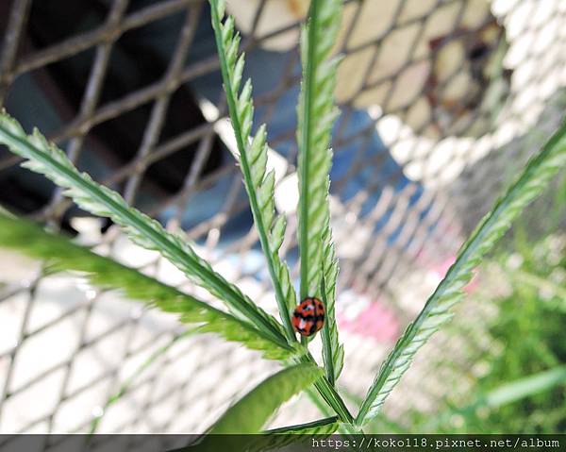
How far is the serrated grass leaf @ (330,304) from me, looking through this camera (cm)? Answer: Roughly 10.8 cm from the viewpoint.
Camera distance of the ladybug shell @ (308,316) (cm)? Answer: It's 10.6 cm away.
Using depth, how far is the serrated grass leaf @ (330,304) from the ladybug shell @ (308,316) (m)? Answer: Roughly 0.004 m in a straight line.
